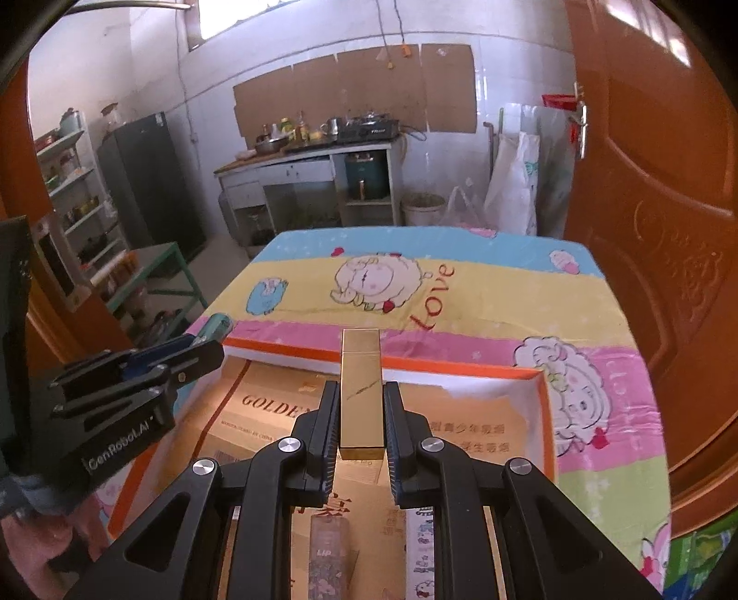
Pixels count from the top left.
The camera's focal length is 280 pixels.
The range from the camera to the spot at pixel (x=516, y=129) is 1.39m.
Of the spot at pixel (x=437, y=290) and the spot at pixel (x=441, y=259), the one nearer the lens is the spot at pixel (x=437, y=290).
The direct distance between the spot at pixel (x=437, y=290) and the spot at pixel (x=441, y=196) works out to 1.73m.
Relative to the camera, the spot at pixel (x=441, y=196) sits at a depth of 1.78m.
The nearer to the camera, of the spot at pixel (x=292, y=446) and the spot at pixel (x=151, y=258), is the spot at pixel (x=292, y=446).
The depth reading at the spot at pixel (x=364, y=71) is 1.37m.
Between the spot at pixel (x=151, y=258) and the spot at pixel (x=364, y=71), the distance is 1.75m.
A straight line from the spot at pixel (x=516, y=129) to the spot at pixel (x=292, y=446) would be 2.12m long.
